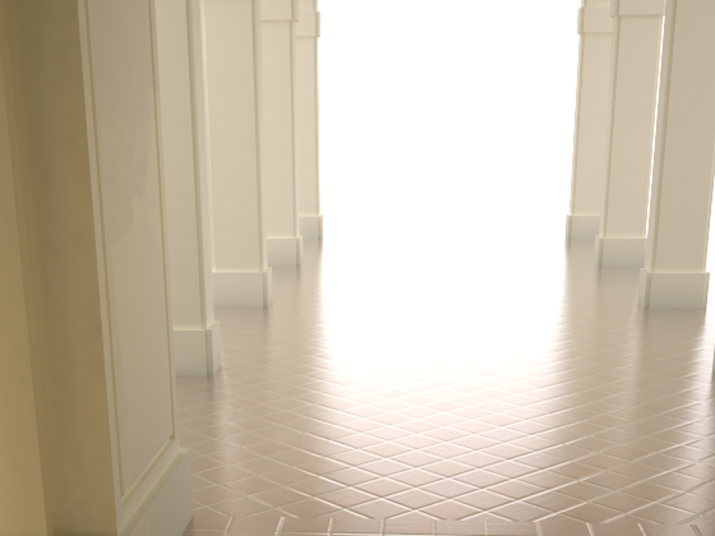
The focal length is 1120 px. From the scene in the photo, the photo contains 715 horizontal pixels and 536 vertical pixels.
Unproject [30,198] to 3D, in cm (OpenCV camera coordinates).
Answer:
(-139, -29, 488)

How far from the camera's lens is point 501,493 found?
6949 millimetres

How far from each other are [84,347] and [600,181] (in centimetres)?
1735

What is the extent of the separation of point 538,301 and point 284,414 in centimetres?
617

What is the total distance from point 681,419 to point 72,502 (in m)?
5.31

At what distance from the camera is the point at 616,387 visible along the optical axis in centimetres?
976

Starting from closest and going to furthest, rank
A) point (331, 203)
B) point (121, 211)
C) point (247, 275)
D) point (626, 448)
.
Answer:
point (121, 211) → point (626, 448) → point (247, 275) → point (331, 203)

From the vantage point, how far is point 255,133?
13.9m

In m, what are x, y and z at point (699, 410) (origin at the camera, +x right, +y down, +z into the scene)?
(2.74, 1.13, 8.98)

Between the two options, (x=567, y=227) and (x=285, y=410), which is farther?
(x=567, y=227)

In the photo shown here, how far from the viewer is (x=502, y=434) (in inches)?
326

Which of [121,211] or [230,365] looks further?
[230,365]

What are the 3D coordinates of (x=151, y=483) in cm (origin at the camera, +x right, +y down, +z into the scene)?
(-108, 111, 574)

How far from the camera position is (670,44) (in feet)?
44.2

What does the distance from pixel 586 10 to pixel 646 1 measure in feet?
12.7

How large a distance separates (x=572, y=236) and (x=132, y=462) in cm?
1686

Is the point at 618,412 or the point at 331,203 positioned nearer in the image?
the point at 618,412

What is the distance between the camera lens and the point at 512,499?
683 centimetres

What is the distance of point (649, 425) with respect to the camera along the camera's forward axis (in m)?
8.52

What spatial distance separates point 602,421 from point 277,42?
10.4 meters

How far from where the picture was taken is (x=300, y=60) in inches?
838

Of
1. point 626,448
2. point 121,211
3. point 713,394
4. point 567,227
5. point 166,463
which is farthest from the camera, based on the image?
point 567,227

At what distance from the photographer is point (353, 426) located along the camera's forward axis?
8.51 metres
